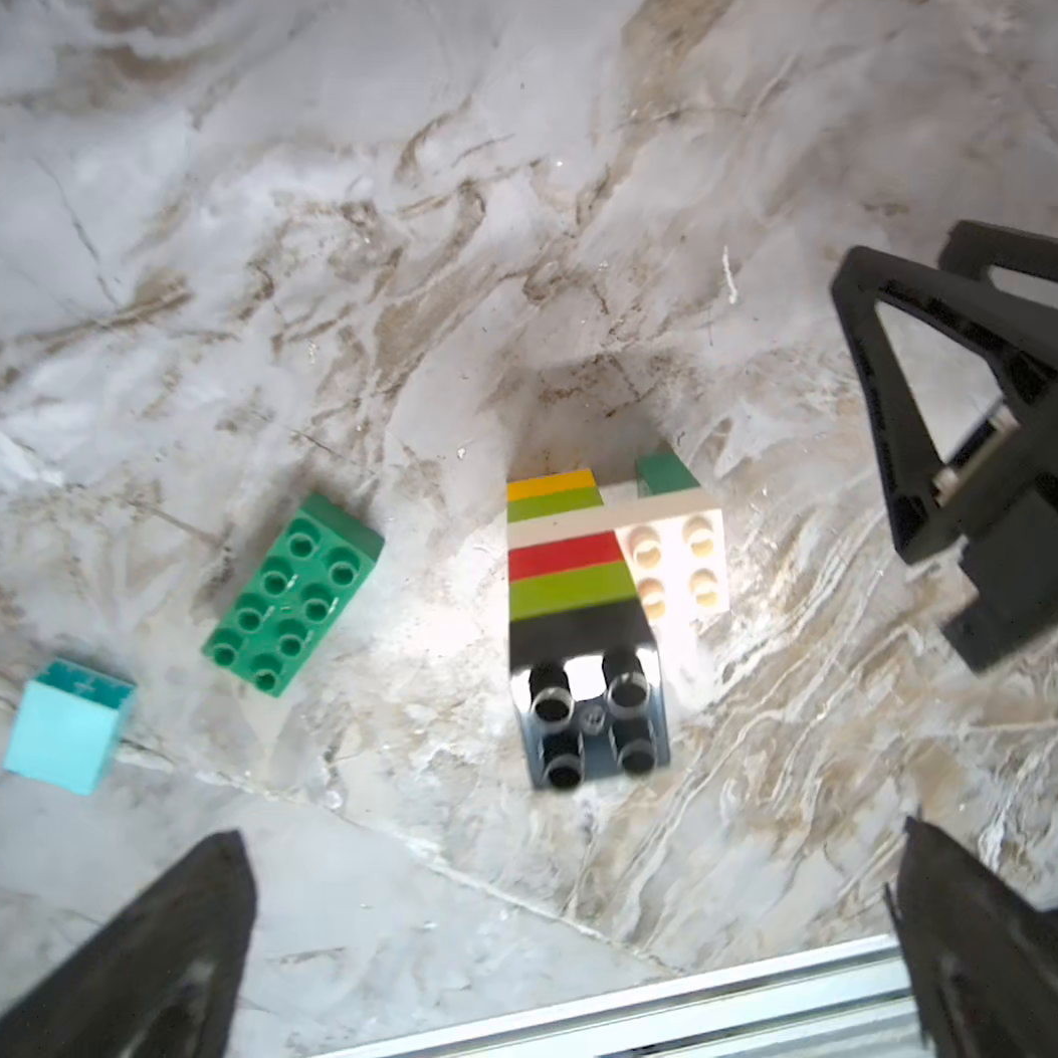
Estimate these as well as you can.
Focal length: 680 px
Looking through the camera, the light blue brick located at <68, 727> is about 25 cm away.
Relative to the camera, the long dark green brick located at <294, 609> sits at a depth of 24 cm.
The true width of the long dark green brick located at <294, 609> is 3 cm.
